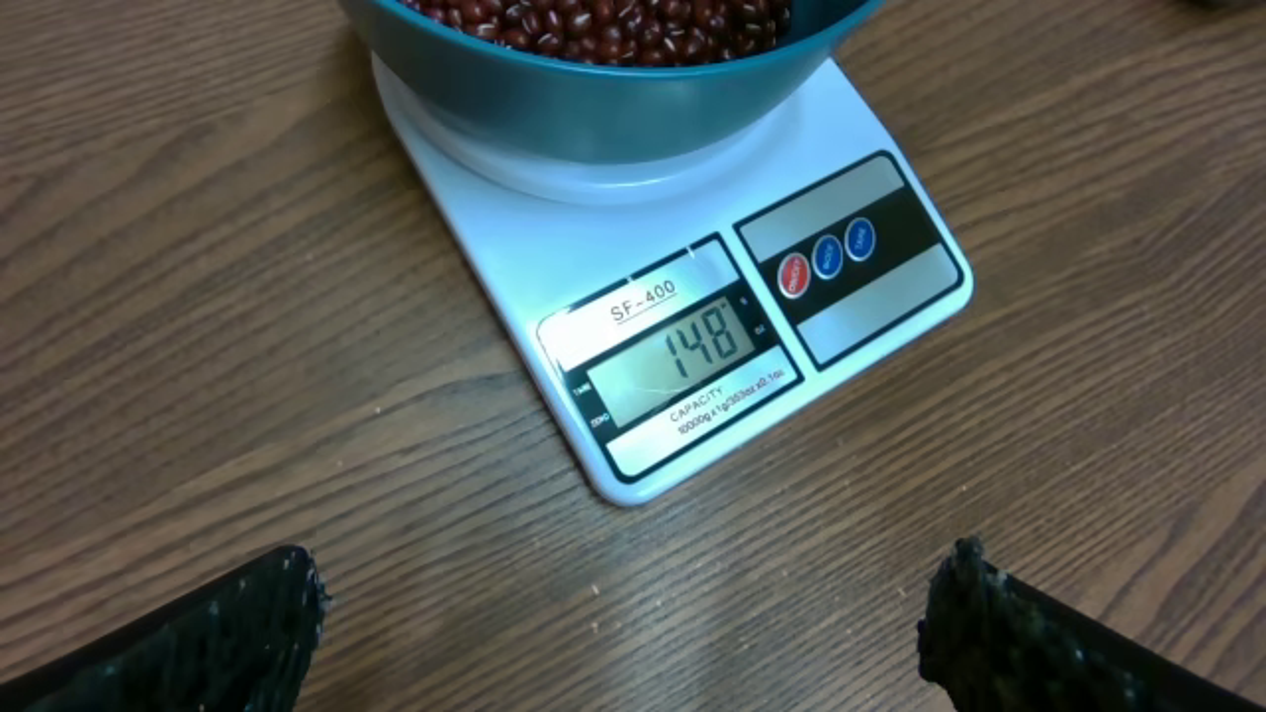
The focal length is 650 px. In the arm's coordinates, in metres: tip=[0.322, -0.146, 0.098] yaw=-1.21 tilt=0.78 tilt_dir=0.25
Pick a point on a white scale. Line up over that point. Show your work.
White scale: at (705, 277)
Spot straight below the gripper: (593, 576)
Offset right in the picture ≈ 0.032 m
Offset up in the picture ≈ 0.091 m
Picture right, in the arm's axes = (cos(yaw), sin(yaw)) = (cos(-1.21), sin(-1.21)) = (0.353, -0.936)
Picture up, in the arm's axes = (-sin(yaw), cos(yaw)) = (0.936, 0.353)
Move = offset right × picture right + offset up × picture up = 0.032 × (0.353, -0.936) + 0.091 × (0.936, 0.353) = (0.096, 0.002) m
New position = tip + move = (0.322, -0.146) + (0.096, 0.002) = (0.418, -0.144) m
Length of the move = √(0.096² + 0.002²) = 0.096 m
Lined up before moving (within 0.02 m)? 0.096 ≥ 0.02, so no
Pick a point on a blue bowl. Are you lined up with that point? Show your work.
Blue bowl: at (564, 109)
Spot straight below the gripper: (593, 576)
Offset right in the picture ≈ -0.013 m
Offset up in the picture ≈ 0.099 m
Picture right, in the arm's axes = (cos(yaw), sin(yaw)) = (cos(-1.21), sin(-1.21)) = (0.353, -0.936)
Picture up, in the arm's axes = (-sin(yaw), cos(yaw)) = (0.936, 0.353)
Move = offset right × picture right + offset up × picture up = -0.013 × (0.353, -0.936) + 0.099 × (0.936, 0.353) = (0.088, 0.047) m
New position = tip + move = (0.322, -0.146) + (0.088, 0.047) = (0.410, -0.099) m
Length of the move = √(0.088² + 0.047²) = 0.100 m
Lined up (within 0.02 m)? 0.100 ≥ 0.02, so no
